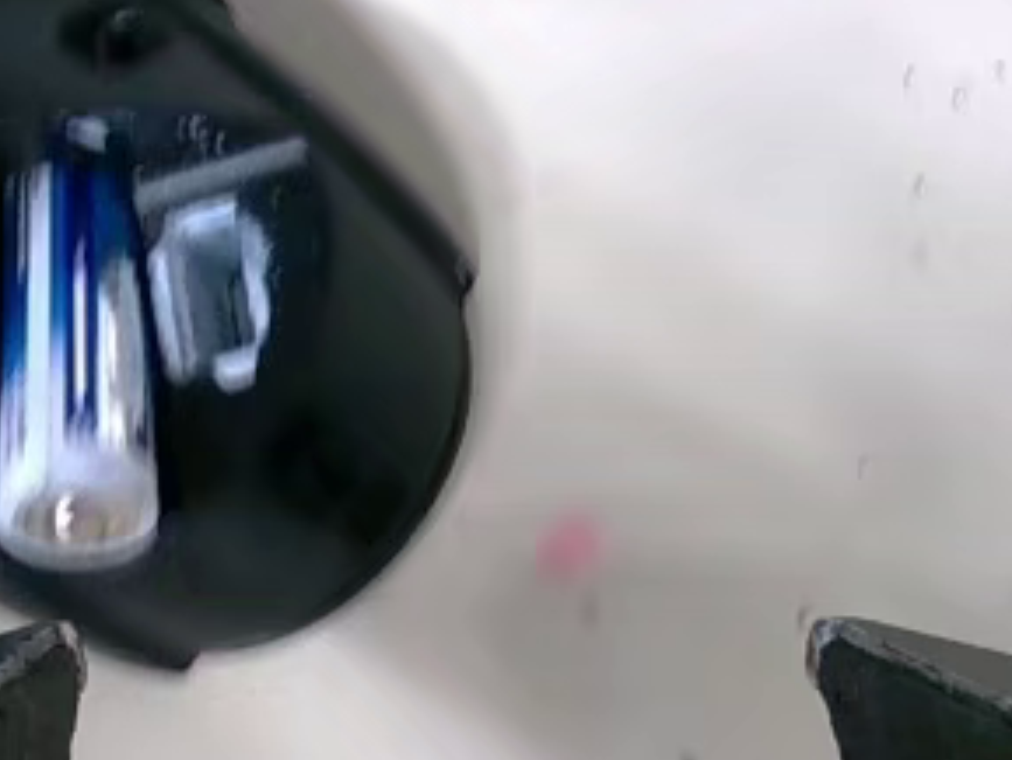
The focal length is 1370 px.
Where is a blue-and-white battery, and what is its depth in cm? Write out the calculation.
Location: (75, 460)
Opposite edges: (77, 131), (77, 569)
Span in pixels = 569 − 131 = 438 px
Real span ≈ 4.0 cm
Distance = focal length × real span / span in pixels = 1370 × 4.0 / 438 = 12.5 cm
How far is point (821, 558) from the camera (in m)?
0.125
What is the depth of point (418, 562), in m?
0.137
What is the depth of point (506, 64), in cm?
14.1
